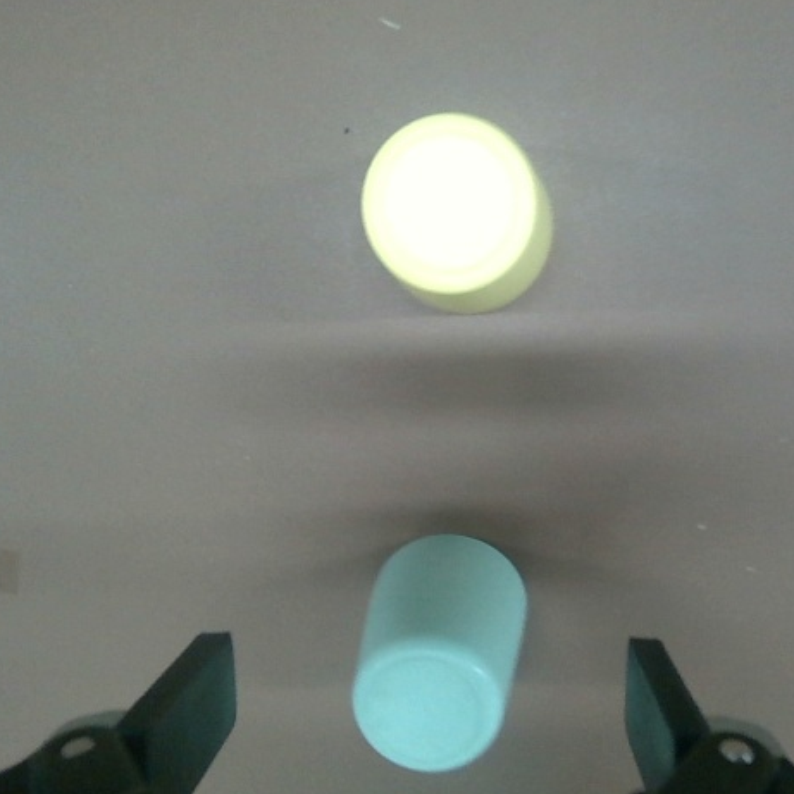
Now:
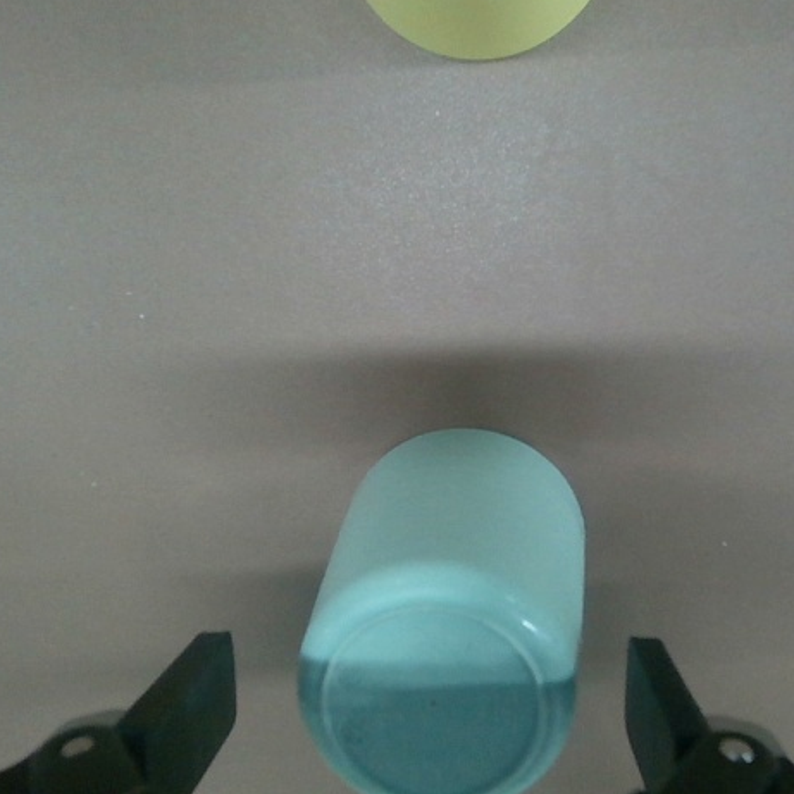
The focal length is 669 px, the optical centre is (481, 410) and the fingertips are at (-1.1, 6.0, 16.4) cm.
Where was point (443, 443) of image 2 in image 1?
[435, 547]
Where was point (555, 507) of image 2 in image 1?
[502, 591]
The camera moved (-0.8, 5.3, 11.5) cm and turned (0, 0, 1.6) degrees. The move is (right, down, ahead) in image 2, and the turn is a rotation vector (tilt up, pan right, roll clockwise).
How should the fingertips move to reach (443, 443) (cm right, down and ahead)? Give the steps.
In image 1: (435, 547)
Lens distortion: small
Without the rotation = (435, 547) rotated by (0, 0, -1.6) degrees = (439, 548)
Shift in y = 548 - 443 = 105 px
Pixels from centre = 548 - 410 = 138 px
Depth = (focal length * move down - pixels from centre * move ahead) / shift = (669 * 5.3 - 138 * 11.5) / 105 = (3545.7 - 1587) / 105 = 1958.7 / 105 = 18.7 cm
Right of the camera = (x - centre x) * depth / focal length = (443 - 481) * 18.7 / 669 = -1.1 cm
Down from the camera = (y - centre y) * depth / focal length = (443 - 410) * 18.7 / 669 = 0.9 cm
From the fingertips = (right, down, depth) - fingertips = (-1.1, 0.9, 18.7) - (-1.1, 6.0, 16.4) = (0.0, -5.1, 2.3) cm
Would closing now pinch that exact spot? no
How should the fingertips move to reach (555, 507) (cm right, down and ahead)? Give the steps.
In image 1: (502, 591)
Lens distortion: small
Without the rotation = (502, 591) rotated by (0, 0, -1.6) degrees = (507, 590)
Shift in y = 590 - 507 = 83 px
Pixels from centre = 590 - 410 = 180 px
Depth = (focal length * move down - pixels from centre * move ahead) / shift = (669 * 5.3 - 180 * 11.5) / 83 = (3545.7 - 2070) / 83 = 1475.7 / 83 = 17.8 cm
Right of the camera = (x - centre x) * depth / focal length = (555 - 481) * 17.8 / 669 = 2.0 cm
Down from the camera = (y - centre y) * depth / focal length = (507 - 410) * 17.8 / 669 = 2.6 cm
From the fingertips = (right, down, depth) - fingertips = (2.0, 2.6, 17.8) - (-1.1, 6.0, 16.4) = (3.1, -3.4, 1.4) cm
Would closing now pinch that exact spot? no
